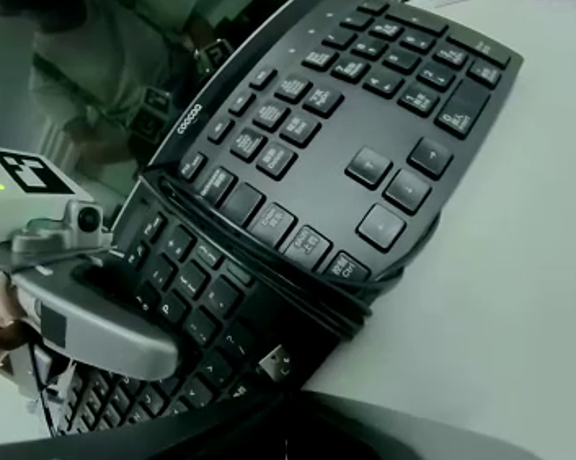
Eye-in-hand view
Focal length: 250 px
Operator: Tell me the distance from the camera to the spot at pixel (487, 167). Reply in plain English.
Robot: The range from the camera to the spot at pixel (487, 167) is 3.5 in.
Operator: Compare the depth of the spot at pixel (289, 115) and the spot at pixel (465, 193); which is closer to the camera? Reply in plain English.
Robot: For the spot at pixel (289, 115) versus the spot at pixel (465, 193), closer to the camera is the spot at pixel (465, 193).
Operator: Quick one: depth of the USB plug seen at (274, 364)? Reply in plain English.
Robot: Relative to the camera, the USB plug seen at (274, 364) sits at a depth of 4.0 in.
Operator: Of the two, the spot at pixel (163, 147) and the spot at pixel (221, 198), which is closest to the camera? Reply in plain English.
Robot: When the spot at pixel (163, 147) and the spot at pixel (221, 198) are compared by distance to the camera, the closer is the spot at pixel (221, 198).
Operator: Give me the depth of the keyboard seen at (338, 154). Reply in plain English.
Robot: The keyboard seen at (338, 154) sits 5.0 in from the camera.
